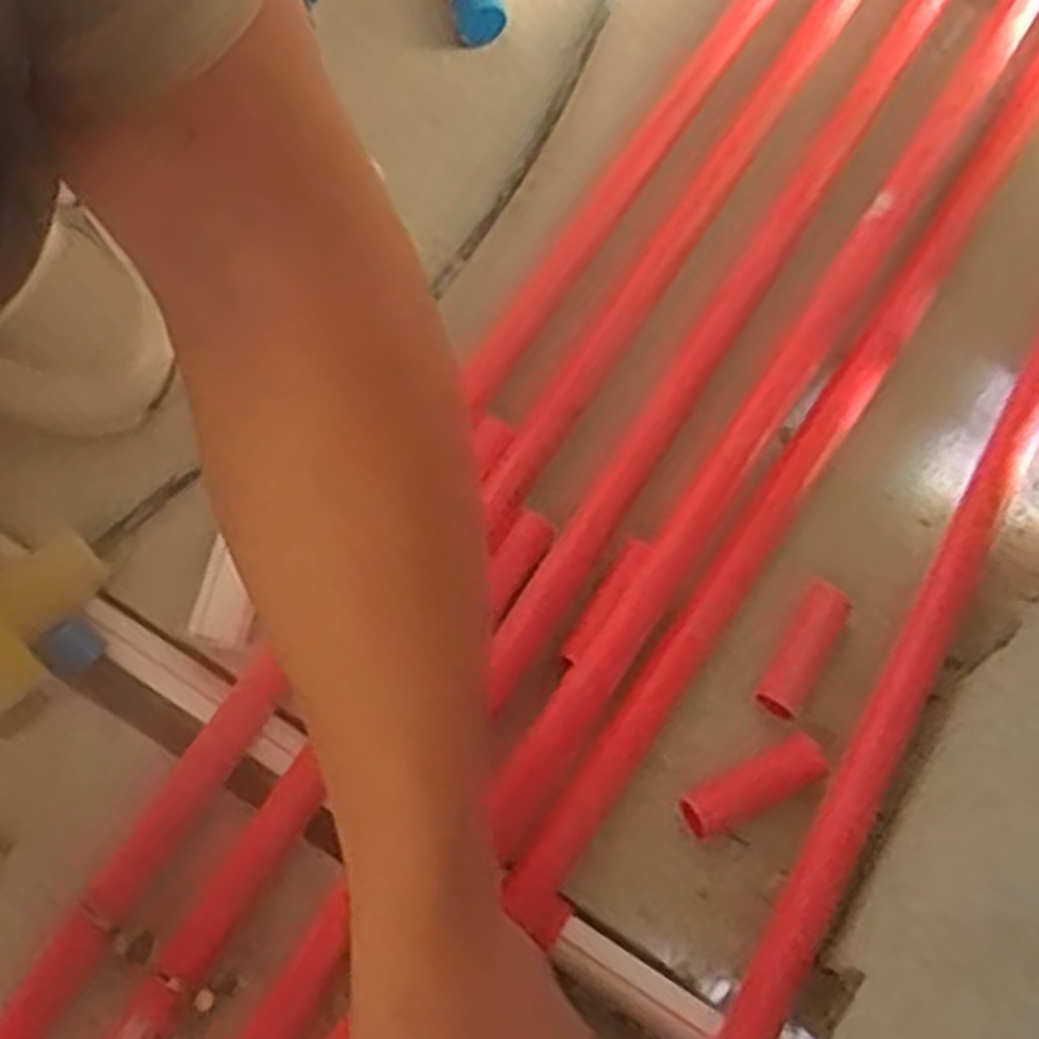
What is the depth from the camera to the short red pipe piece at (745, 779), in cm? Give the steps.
Edges: (684, 824), (822, 749)
True size across the line of sight ≈ 6.5 cm
Apparent size = √((822 − 684)² + (824 − 749)²) = 157 px
Focal length ≈ 1100 px
Distance from the camera = focal length × true size / apparent size = 1100 × 6.5 / 157 = 45.5 cm
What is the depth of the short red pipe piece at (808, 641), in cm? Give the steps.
Edges: (836, 587), (770, 715)
True size across the line of sight ≈ 6.3 cm
Apparent size = √((836 − 770)² + (715 − 587)²) = 144 px
Distance from the camera = focal length × true size / apparent size = 1100 × 6.3 / 144 = 48.1 cm
